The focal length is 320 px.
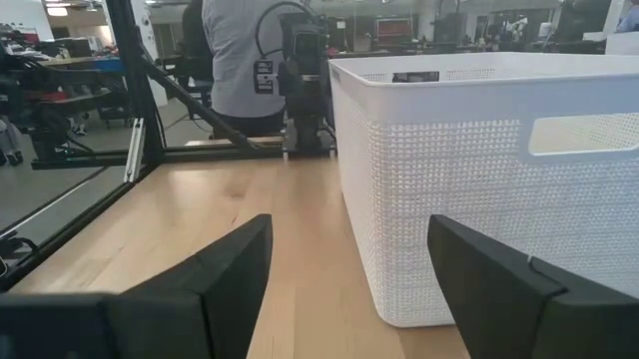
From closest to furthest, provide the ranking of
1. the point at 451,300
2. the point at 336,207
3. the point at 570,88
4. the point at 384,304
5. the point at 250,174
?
the point at 451,300, the point at 570,88, the point at 384,304, the point at 336,207, the point at 250,174

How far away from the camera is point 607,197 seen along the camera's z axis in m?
0.19

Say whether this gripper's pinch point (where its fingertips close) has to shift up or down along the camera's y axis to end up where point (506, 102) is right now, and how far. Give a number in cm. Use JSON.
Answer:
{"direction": "up", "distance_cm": 6.3}

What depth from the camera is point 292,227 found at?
45.9 centimetres

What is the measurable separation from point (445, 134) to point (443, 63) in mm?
351

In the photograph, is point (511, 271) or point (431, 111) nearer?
point (511, 271)

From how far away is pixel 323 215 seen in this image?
1.595ft

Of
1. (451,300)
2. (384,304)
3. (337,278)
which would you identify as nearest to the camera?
(451,300)

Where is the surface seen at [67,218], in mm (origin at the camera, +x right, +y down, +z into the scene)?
(-395, 63, 501)

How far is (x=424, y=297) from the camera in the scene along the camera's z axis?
26.3 cm

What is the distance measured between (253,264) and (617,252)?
249 mm

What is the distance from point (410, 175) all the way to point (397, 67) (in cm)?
33.5

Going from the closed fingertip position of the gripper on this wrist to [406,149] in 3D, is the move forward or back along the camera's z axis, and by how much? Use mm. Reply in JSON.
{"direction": "forward", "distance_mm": 100}

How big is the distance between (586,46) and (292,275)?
12.674 feet

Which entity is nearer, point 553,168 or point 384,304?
point 553,168

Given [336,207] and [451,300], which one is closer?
[451,300]

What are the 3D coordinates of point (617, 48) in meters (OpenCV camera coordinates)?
(2.369, -1.035, 2.542)

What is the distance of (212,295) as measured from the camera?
0.205ft

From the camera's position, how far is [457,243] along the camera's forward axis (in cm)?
8.8

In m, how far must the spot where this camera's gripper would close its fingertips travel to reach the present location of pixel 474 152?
0.13

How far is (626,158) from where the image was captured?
0.603ft

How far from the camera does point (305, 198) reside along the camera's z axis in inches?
21.36

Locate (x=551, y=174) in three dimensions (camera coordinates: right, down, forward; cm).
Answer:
(14.2, -0.3, 19.6)

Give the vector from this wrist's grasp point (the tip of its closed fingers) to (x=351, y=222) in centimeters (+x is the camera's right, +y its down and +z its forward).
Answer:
(3.5, 4.3, 33.9)

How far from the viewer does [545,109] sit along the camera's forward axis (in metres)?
0.18

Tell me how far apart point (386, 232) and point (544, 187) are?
104 millimetres

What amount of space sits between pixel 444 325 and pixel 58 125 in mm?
845
